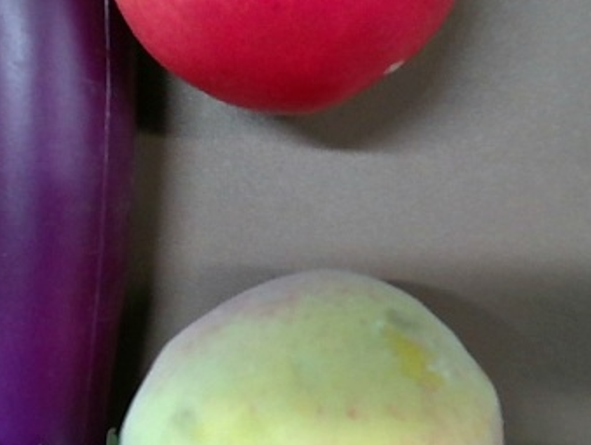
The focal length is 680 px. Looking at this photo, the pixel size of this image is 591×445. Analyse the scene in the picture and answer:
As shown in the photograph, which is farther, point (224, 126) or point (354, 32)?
point (224, 126)

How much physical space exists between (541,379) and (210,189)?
0.338 ft

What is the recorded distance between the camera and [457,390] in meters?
0.123

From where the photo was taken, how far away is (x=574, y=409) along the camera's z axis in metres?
0.171

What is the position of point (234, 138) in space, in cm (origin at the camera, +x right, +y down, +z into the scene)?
(-1.6, -2.3, 18.7)

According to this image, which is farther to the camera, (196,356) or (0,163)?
(0,163)

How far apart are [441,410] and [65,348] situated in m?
0.096

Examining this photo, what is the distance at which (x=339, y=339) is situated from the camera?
0.404ft

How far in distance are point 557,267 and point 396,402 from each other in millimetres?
76

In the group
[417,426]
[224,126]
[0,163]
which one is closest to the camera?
[417,426]

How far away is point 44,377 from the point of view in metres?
0.167

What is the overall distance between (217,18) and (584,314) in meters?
0.118

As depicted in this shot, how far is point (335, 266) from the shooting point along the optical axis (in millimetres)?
183

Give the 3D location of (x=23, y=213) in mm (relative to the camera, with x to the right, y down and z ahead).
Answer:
(-64, -2, 163)

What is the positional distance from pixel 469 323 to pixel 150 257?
0.297 ft

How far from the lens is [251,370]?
12.2cm

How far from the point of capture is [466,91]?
173mm

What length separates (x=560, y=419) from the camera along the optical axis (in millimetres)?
172

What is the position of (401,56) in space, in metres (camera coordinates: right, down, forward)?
(0.021, -0.033, 0.135)

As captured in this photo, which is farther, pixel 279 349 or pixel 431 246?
pixel 431 246

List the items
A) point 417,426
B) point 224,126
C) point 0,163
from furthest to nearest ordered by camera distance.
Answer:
point 224,126
point 0,163
point 417,426

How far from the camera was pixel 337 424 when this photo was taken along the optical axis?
0.115m
